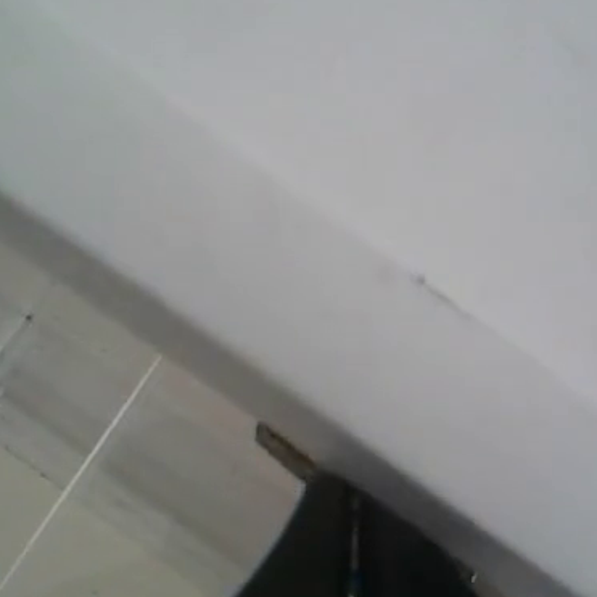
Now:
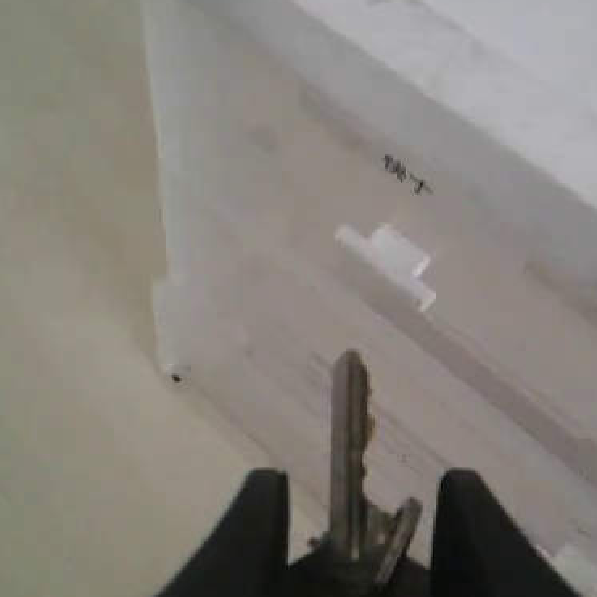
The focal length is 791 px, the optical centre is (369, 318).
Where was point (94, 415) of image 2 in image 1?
out of view
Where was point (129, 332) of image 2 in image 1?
out of view
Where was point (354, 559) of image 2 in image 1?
moved
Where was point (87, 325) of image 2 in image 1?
out of view
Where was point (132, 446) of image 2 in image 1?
out of view
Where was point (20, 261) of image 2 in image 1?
out of view
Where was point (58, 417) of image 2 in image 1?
out of view
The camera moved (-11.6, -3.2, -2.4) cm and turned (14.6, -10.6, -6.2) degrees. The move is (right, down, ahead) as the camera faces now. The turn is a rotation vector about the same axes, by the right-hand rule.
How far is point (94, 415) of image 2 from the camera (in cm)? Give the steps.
Match in image 1: out of view, so can't triangulate
Depth by eye ≈ 34.7 cm
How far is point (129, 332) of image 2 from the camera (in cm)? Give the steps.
Match in image 1: out of view, so can't triangulate
Depth by eye ≈ 37.0 cm
